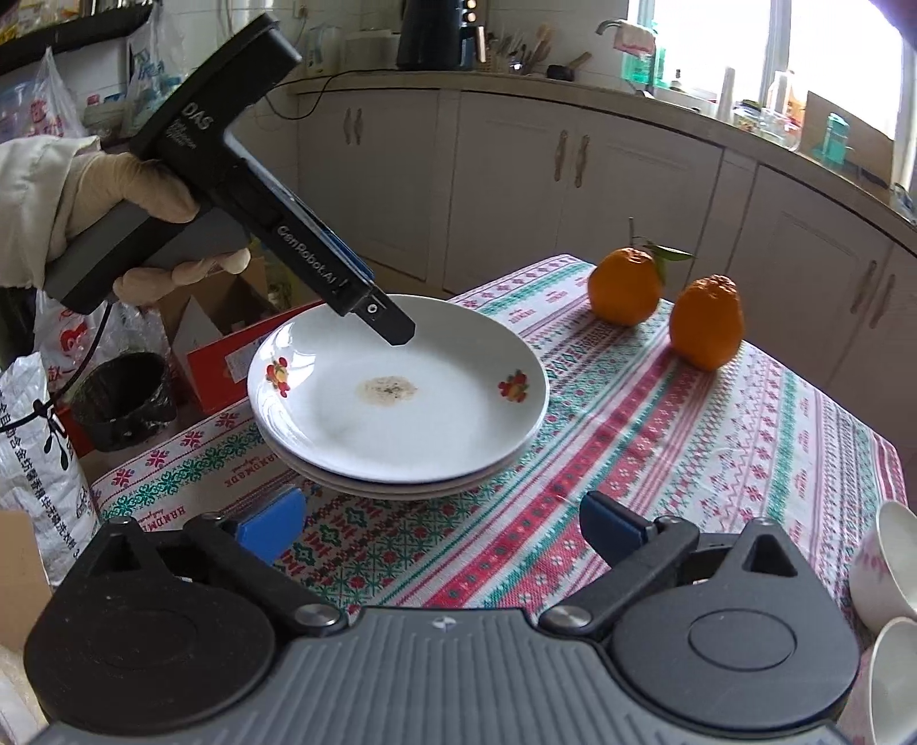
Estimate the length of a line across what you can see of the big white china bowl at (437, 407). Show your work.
Real size: about 17.5 cm
Edges: (248, 389), (548, 389)
Size in the image = 548 - 248 = 300 px
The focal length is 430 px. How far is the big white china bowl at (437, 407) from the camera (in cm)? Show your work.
Depth = focal length * real size / size in the image = 430 * 17.5 / 300 = 25.1 cm
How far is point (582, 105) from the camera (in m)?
0.83
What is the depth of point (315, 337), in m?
0.29
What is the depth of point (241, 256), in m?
0.21
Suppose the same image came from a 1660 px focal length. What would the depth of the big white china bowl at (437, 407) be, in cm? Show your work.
Depth = focal length * real size / size in the image = 1660 * 17.5 / 300 = 96.8 cm
